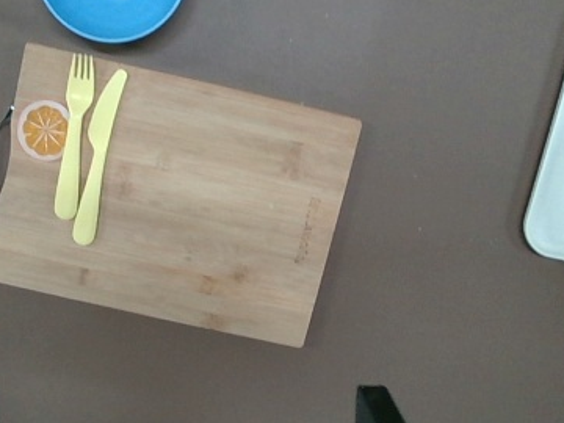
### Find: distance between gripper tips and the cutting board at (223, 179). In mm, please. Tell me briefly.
Around 428 mm, I'd say.

